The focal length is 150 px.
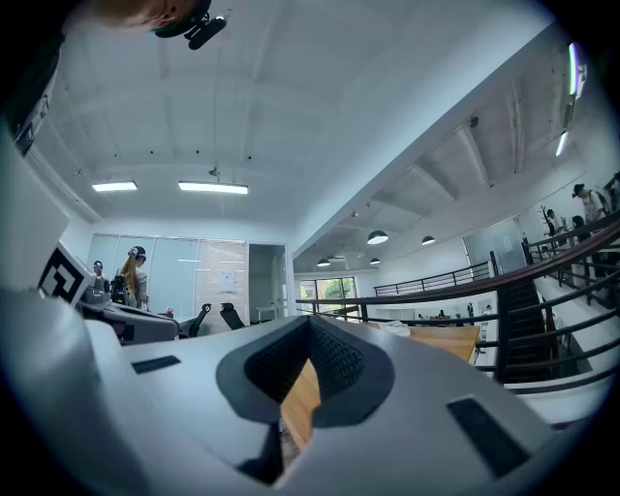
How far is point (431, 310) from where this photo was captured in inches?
194.65

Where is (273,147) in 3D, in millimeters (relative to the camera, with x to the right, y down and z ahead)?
(-706, -1906, 2531)

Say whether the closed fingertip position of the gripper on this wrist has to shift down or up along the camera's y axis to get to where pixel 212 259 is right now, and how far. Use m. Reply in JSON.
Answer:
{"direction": "down", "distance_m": 0.267}

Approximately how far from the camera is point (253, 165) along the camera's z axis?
110.33 inches

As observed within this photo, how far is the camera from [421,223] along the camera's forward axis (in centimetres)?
569.1

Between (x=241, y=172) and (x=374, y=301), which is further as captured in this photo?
(x=241, y=172)

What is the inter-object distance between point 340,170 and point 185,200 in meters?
3.737

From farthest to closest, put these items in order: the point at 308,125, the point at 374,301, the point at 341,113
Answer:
the point at 308,125, the point at 341,113, the point at 374,301

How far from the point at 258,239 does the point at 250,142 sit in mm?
2120

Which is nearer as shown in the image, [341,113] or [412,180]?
[341,113]

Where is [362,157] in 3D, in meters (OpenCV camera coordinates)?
(0.629, -1.033, 1.529)

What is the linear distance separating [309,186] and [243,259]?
217.8 centimetres

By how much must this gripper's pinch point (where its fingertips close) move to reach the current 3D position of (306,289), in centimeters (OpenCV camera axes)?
(-15.1, 228.7, 737.1)

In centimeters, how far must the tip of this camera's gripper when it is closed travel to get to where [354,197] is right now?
178.2

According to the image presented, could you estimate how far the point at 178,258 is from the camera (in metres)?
2.549

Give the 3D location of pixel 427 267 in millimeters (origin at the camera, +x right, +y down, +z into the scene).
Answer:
(5383, 1063, 5579)

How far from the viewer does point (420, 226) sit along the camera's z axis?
5.745 m

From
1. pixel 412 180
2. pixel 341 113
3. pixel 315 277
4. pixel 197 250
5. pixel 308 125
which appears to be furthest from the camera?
pixel 315 277

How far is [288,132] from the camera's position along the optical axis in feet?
7.478

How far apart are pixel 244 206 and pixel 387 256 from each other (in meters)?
7.171

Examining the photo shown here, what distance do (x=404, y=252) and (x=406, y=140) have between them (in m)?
6.843

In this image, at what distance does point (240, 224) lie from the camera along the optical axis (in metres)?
3.380

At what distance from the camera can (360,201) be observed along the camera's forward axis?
177.5cm

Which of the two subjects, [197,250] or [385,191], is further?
[385,191]

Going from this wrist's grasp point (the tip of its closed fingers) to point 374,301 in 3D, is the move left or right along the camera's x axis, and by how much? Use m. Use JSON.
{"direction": "right", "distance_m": 0.674}

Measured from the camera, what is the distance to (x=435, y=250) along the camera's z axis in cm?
530.6

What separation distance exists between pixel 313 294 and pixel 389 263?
4478 millimetres
